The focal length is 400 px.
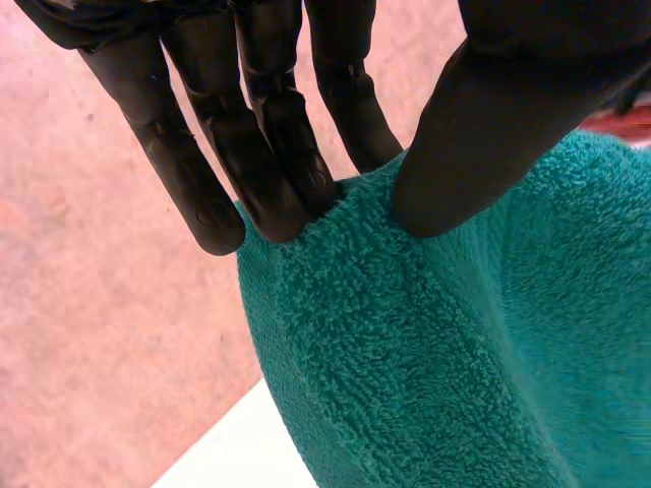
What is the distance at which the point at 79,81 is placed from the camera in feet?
1.887

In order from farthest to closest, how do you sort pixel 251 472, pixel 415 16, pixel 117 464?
pixel 415 16 > pixel 117 464 > pixel 251 472

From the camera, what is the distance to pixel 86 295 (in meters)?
0.586

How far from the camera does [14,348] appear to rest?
55.4cm

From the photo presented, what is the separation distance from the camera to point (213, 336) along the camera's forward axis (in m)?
0.661

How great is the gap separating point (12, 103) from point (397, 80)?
63.3 cm

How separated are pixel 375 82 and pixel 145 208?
0.479 m

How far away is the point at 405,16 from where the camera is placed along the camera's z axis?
0.788 metres

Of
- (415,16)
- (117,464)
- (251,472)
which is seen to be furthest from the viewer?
(415,16)

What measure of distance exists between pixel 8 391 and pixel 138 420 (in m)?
0.178

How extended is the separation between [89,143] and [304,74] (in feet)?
1.213

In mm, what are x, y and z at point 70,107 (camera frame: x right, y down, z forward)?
(-370, -203, 572)

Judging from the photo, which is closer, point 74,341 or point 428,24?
point 74,341

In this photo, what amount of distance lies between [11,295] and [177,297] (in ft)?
0.716

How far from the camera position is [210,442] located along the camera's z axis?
622 millimetres

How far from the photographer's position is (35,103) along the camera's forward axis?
55.5 cm

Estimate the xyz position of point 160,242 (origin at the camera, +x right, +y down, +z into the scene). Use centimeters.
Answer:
(-26.1, -0.8, 62.4)

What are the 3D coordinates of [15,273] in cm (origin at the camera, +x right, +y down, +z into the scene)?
(-43.3, 3.7, 55.2)

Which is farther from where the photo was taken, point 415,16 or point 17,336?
point 415,16

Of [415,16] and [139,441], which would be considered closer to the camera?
[139,441]

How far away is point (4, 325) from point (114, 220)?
7.98 inches

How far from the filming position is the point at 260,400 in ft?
2.068

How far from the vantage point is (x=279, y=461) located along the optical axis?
0.478 meters
